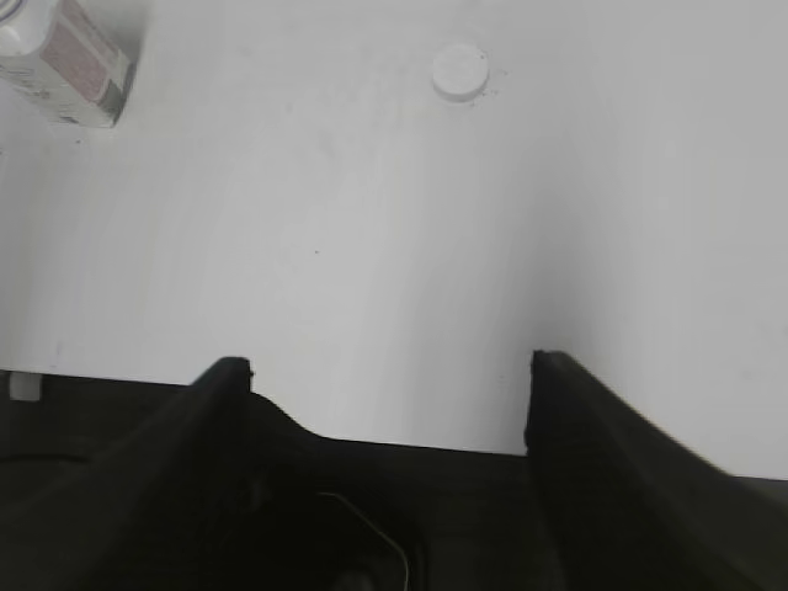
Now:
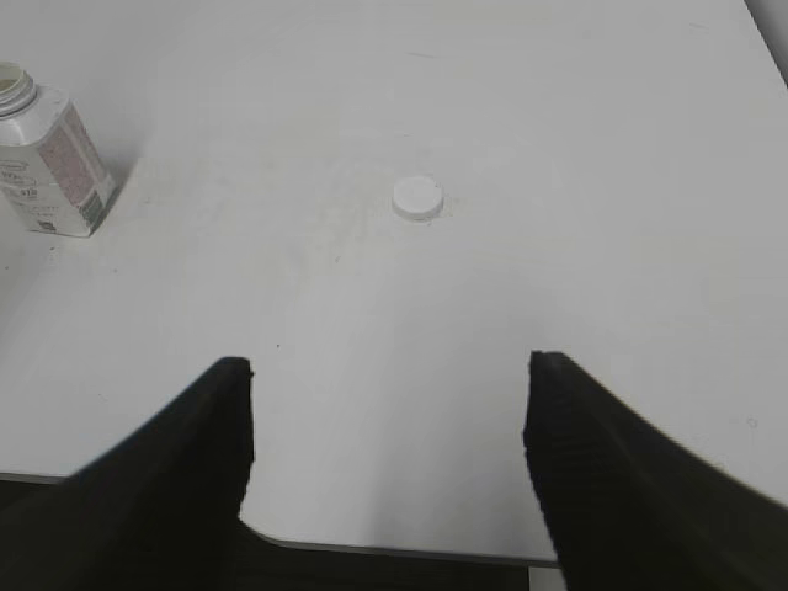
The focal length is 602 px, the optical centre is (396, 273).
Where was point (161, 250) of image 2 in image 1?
[189, 143]
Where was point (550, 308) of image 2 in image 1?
[599, 211]
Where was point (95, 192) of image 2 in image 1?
[110, 81]
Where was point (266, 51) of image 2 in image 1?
out of view
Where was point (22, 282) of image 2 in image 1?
[57, 182]
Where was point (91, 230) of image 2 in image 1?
[113, 121]
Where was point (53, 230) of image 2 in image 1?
[75, 123]
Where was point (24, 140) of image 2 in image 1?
[24, 49]
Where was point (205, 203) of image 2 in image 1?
[226, 83]
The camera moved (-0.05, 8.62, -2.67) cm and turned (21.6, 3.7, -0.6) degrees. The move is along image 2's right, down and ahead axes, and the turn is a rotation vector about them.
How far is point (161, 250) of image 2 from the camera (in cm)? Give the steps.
In image 1: (189, 143)
Lens distortion: small
With the camera's turn undone = (189, 143) rotated by (-21.6, -3.7, 0.6) degrees = (147, 370)
Disparity in y = 370 − 250 = 120 px
Pixels from centre = 370 − 273 = 97 px
Depth = (focal length × move down − pixels from centre × move ahead) / disparity = (602 × 8.62 − 97 × (-2.67)) / 120 = (5189.24 − (-258.99)) / 120 = 5448.23 / 120 = 45.4 cm
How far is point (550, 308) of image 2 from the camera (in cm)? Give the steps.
In image 1: (599, 211)
Lens distortion: small
With the camera's turn undone = (599, 211) rotated by (-21.6, -3.7, 0.6) degrees = (562, 443)
Disparity in y = 443 − 308 = 135 px
Pixels from centre = 443 − 273 = 170 px
Depth = (focal length × move down − pixels from centre × move ahead) / disparity = (602 × 8.62 − 170 × (-2.67)) / 135 = (5189.24 − (-453.9)) / 135 = 5643.14 / 135 = 41.8 cm
